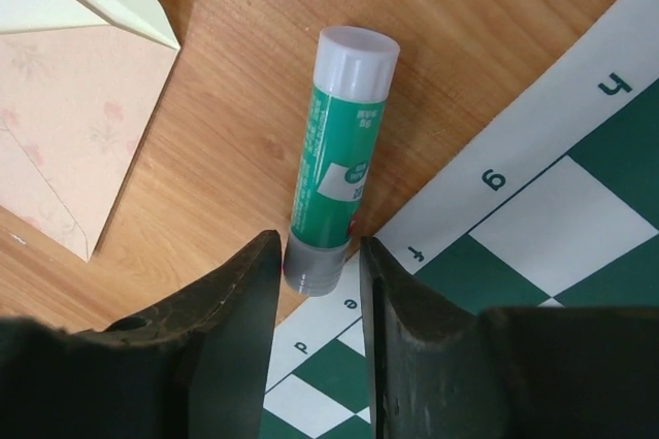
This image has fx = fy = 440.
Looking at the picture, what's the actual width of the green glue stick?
1.8 centimeters
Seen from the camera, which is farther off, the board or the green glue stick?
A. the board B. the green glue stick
A
